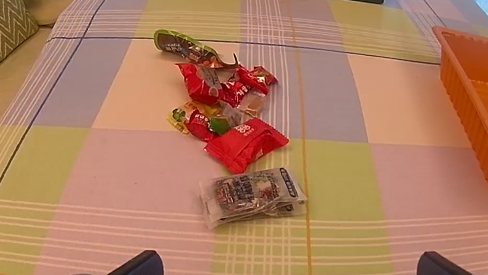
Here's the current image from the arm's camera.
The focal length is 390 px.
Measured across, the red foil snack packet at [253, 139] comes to 4 centimetres.
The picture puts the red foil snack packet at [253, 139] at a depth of 37 centimetres.
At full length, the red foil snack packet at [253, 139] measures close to 6 centimetres.
